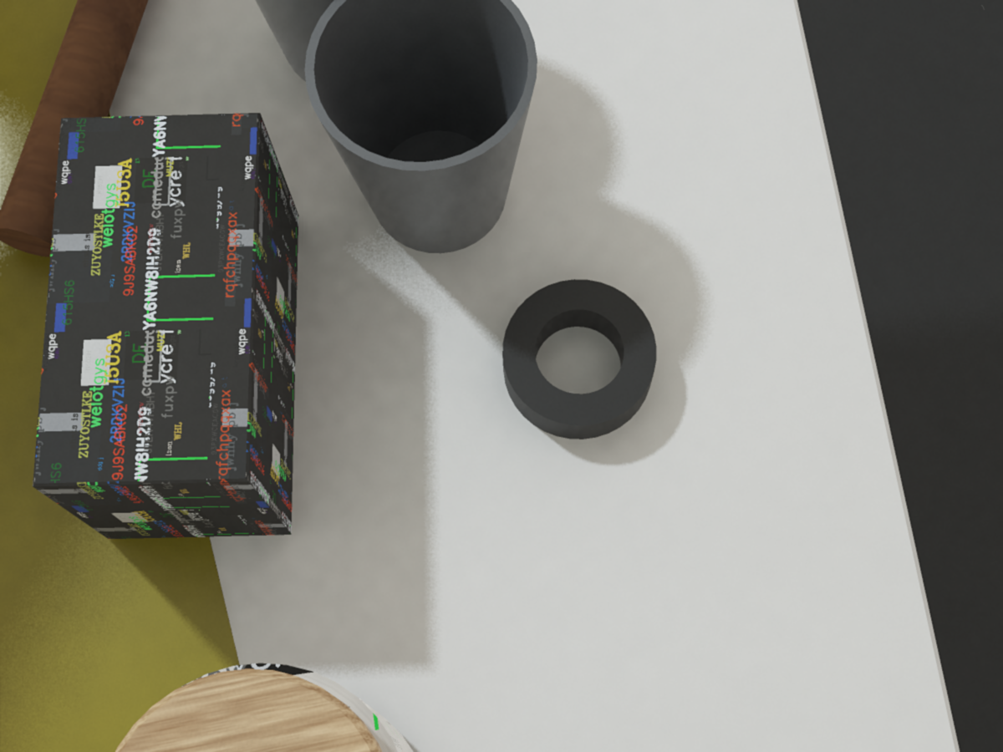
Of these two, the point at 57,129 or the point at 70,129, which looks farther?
the point at 57,129

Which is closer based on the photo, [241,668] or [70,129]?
[241,668]

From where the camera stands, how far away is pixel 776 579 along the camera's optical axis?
0.52 m

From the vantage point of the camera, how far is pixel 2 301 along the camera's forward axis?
55.5 centimetres

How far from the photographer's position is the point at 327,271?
21.92 inches

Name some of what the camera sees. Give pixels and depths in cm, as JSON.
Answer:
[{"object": "box", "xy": [170, 329], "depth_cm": 45.9}]

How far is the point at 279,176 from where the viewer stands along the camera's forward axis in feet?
1.70

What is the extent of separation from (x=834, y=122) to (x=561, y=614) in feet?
3.10

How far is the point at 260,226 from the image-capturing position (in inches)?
18.78

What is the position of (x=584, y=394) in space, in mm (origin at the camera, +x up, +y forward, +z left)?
(-7, 520, -30)

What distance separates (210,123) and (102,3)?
0.12m

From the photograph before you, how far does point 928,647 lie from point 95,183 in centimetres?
32.4

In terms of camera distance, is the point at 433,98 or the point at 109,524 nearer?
the point at 109,524

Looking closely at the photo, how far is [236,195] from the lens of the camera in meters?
0.47

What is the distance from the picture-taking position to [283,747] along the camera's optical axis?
0.39 metres

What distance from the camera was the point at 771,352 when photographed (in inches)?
21.41

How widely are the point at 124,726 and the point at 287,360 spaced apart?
140mm

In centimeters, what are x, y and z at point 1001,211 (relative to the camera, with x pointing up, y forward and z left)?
(14.9, 132.8, -45.5)
